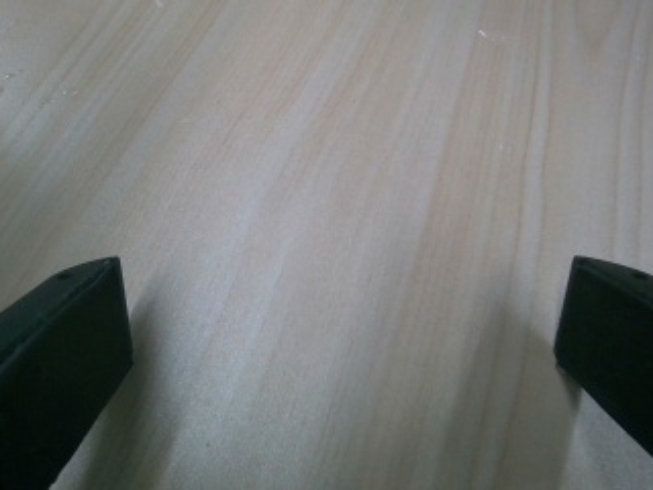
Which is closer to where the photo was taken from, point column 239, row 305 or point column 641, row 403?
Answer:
The nearer one is point column 641, row 403.
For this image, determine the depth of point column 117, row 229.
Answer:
0.107m.
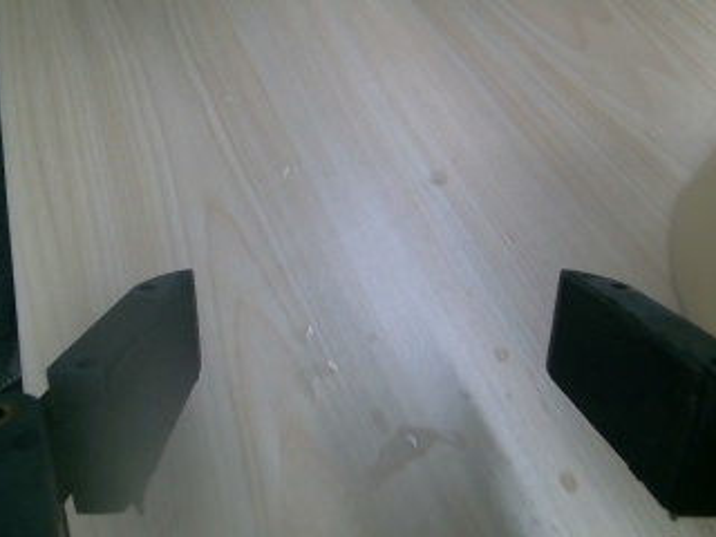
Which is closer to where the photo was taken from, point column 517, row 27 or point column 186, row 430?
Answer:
The nearer one is point column 186, row 430.
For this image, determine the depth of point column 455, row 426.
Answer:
0.135m.
